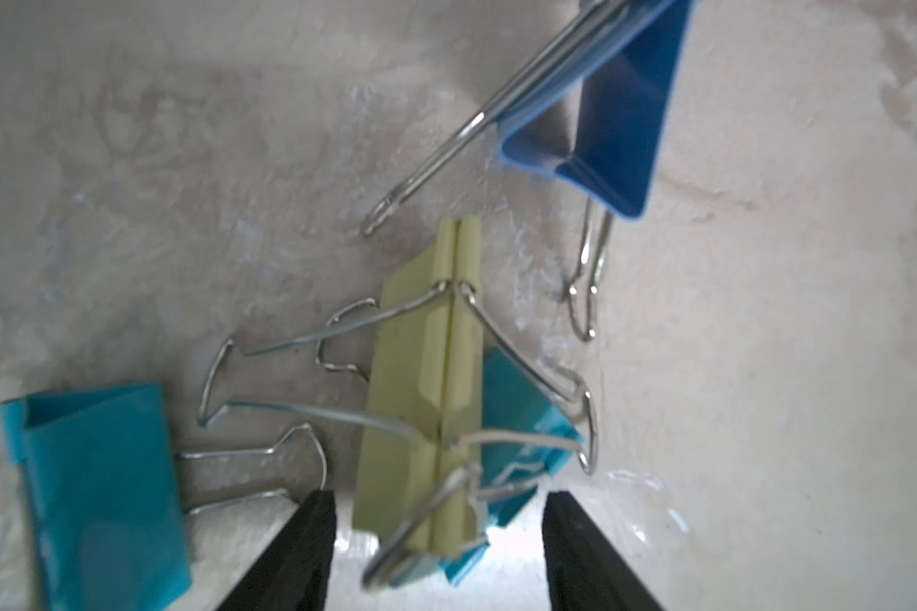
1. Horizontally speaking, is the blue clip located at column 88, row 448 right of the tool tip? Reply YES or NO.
NO
